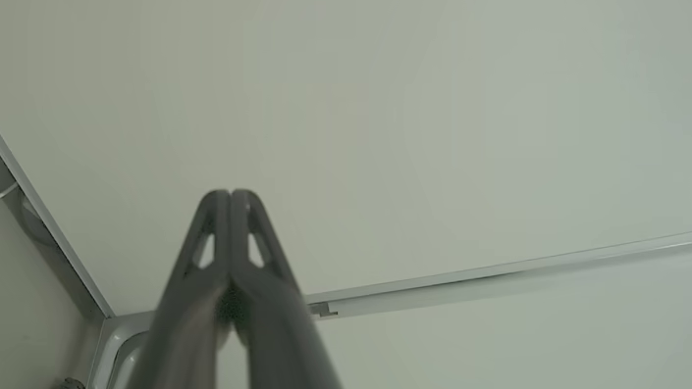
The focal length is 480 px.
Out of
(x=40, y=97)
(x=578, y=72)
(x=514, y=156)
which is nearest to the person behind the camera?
(x=40, y=97)

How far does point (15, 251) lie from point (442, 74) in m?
0.733

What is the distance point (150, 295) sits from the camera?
86.1 cm

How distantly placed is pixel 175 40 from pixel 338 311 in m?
0.596

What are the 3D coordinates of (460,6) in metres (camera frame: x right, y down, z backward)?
(0.142, -0.237, -0.628)

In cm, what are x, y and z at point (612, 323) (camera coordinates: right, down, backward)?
(49.8, 24.5, -103.0)

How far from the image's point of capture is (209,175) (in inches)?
28.37

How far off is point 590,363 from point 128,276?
94.6 centimetres

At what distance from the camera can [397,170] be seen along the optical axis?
76.7 cm

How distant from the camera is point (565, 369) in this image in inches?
43.73

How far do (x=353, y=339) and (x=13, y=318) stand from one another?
63.1 centimetres

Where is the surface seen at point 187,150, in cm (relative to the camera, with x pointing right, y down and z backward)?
(-23.4, -6.6, -68.9)

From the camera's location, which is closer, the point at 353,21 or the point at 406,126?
the point at 353,21

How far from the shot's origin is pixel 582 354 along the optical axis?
1.081 metres

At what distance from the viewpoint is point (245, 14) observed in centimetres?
58.6

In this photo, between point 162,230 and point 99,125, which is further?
point 162,230

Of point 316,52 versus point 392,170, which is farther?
point 392,170

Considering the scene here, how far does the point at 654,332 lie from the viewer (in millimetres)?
1059

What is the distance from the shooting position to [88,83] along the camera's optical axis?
60.1 cm

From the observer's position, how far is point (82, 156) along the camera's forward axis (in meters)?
0.666

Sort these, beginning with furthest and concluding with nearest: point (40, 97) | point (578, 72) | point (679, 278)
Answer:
point (679, 278)
point (578, 72)
point (40, 97)

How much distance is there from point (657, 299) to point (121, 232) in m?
0.972

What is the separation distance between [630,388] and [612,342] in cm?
18.8
